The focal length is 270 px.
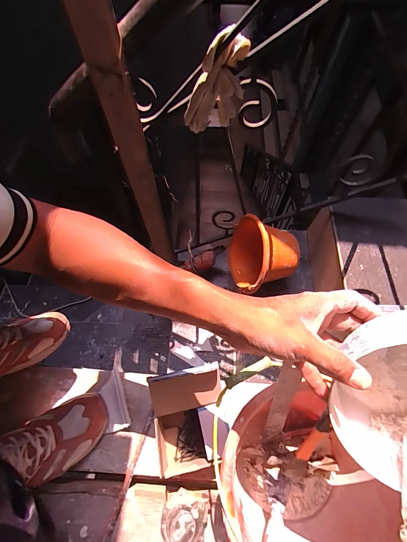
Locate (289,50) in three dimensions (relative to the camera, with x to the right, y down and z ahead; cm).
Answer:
(16.6, -42.4, 51.4)

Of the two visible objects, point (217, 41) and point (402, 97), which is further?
point (402, 97)

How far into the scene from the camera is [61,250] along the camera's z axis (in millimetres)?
290

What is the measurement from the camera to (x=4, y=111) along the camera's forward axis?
64.9 cm

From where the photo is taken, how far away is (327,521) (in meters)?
0.470

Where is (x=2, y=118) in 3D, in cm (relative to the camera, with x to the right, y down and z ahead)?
(-50.0, -38.1, 66.5)

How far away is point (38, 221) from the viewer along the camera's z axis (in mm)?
286

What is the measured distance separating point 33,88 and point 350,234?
0.930 metres

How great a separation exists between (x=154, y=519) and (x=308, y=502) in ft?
0.940

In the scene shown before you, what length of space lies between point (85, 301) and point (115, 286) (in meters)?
1.666

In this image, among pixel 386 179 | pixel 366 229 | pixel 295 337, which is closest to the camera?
pixel 295 337

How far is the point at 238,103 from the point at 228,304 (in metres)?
0.493

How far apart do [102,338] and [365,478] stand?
1.349 meters

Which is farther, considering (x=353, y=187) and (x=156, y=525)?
(x=353, y=187)

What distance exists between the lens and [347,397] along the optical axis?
0.313 meters

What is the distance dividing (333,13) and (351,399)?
0.604 meters

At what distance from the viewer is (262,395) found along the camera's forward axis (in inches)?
15.53

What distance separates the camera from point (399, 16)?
0.443 metres

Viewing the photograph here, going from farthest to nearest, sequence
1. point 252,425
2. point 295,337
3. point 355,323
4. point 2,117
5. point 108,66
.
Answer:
1. point 2,117
2. point 252,425
3. point 108,66
4. point 355,323
5. point 295,337

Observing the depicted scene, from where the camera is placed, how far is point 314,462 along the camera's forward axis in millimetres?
510

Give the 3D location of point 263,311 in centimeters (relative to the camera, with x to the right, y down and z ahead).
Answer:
(5.9, 3.9, 25.9)

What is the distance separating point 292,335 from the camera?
0.242 m

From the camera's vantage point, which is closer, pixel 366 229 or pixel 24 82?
pixel 24 82
